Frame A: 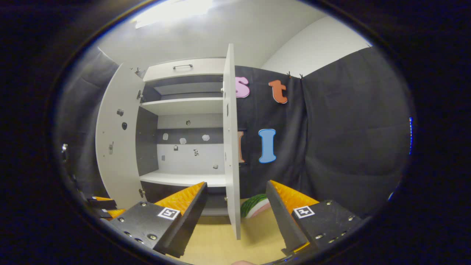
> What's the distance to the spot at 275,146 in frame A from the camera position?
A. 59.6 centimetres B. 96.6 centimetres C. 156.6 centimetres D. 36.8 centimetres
B. 96.6 centimetres
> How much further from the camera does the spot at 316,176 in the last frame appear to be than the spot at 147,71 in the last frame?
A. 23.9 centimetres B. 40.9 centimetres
B. 40.9 centimetres
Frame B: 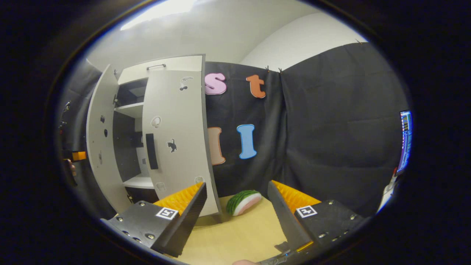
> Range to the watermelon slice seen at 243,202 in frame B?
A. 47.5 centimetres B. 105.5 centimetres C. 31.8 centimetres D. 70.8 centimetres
D. 70.8 centimetres
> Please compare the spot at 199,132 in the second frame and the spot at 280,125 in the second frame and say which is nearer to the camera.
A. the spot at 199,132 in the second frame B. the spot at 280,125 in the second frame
A. the spot at 199,132 in the second frame
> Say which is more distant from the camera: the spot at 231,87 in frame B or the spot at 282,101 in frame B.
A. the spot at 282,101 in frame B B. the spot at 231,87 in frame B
A. the spot at 282,101 in frame B
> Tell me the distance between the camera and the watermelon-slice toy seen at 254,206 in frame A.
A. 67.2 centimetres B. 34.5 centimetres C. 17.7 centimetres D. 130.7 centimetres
A. 67.2 centimetres
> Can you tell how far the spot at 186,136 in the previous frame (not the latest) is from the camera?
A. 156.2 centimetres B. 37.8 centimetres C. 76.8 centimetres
C. 76.8 centimetres
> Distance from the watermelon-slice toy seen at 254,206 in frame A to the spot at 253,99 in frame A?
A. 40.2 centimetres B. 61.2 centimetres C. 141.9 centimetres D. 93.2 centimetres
D. 93.2 centimetres
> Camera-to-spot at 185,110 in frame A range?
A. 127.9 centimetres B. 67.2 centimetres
B. 67.2 centimetres
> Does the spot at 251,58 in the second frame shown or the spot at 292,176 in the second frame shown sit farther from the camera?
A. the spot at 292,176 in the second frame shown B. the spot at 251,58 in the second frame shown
B. the spot at 251,58 in the second frame shown
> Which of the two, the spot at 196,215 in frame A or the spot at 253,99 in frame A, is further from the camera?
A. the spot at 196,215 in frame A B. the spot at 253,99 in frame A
B. the spot at 253,99 in frame A
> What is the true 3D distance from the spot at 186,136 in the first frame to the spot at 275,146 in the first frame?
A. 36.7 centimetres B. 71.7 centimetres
B. 71.7 centimetres
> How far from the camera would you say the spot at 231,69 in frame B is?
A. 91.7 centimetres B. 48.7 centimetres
A. 91.7 centimetres
